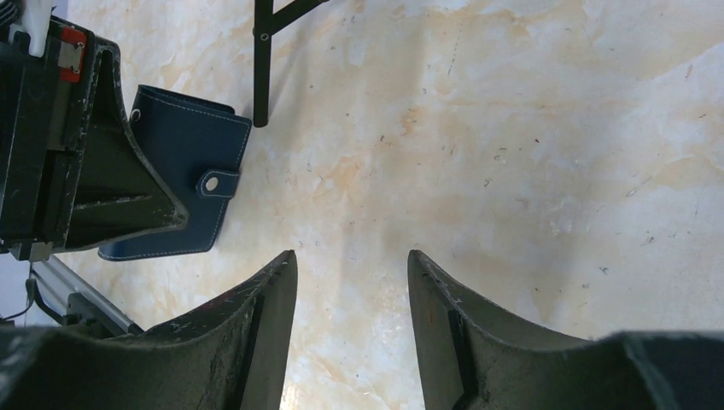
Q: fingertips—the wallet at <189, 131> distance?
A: 5.4 inches
